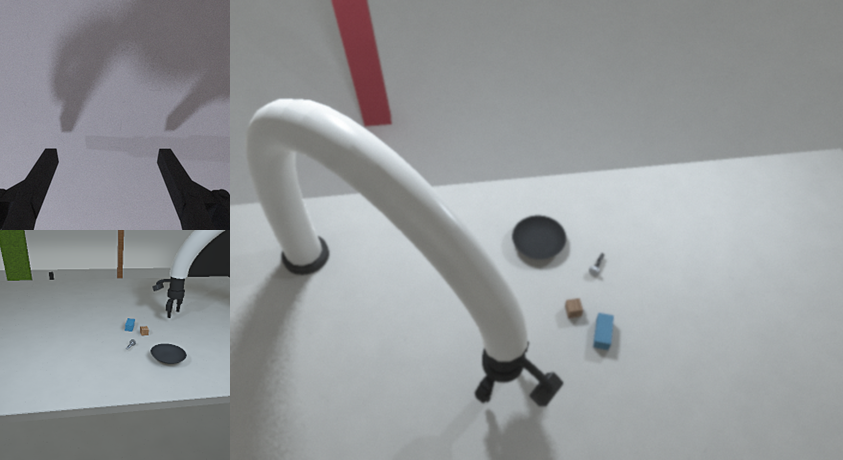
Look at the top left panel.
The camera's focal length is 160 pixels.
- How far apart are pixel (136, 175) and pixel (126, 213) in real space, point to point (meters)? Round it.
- 0.06 m
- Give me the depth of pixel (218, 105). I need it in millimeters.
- 128 mm
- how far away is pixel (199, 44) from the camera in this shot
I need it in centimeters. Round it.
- 11 cm
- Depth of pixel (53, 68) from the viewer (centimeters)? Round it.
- 11 cm
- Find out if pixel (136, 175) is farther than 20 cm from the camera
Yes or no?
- no
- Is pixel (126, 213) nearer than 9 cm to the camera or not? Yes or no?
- no
